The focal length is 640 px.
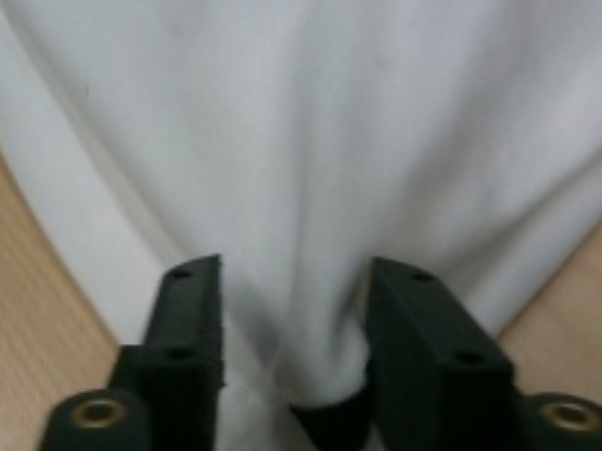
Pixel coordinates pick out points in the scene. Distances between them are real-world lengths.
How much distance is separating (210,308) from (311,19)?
8.6 centimetres

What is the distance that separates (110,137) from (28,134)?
2.6 centimetres

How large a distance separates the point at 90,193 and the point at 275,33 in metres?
0.06

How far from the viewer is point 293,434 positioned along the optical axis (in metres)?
0.10

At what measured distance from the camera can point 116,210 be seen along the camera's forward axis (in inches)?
5.75

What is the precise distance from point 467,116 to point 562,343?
0.05 m

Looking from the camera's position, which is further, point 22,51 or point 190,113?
point 22,51

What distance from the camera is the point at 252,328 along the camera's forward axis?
10.9cm

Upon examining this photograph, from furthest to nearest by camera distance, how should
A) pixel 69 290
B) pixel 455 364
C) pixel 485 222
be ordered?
pixel 69 290
pixel 485 222
pixel 455 364

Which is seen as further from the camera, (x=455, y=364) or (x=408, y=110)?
(x=408, y=110)

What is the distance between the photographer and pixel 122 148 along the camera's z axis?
149 mm

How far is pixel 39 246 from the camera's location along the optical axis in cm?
14.6

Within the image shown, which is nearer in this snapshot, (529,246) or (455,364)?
(455,364)

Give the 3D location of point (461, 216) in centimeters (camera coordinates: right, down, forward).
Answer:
(2.7, -0.1, 11.4)

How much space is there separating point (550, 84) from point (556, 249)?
0.04 metres

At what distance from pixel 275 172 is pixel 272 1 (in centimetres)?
4.5

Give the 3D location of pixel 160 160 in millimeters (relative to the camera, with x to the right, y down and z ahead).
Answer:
(-32, -15, 144)

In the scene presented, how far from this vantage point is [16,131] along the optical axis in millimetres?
160

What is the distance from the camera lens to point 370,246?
0.11 m

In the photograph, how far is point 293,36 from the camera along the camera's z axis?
0.15 m

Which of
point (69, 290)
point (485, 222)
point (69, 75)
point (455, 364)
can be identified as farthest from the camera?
point (69, 75)

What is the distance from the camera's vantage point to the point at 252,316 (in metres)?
0.11

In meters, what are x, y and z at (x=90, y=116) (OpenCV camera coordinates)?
(-0.052, -0.027, 0.155)
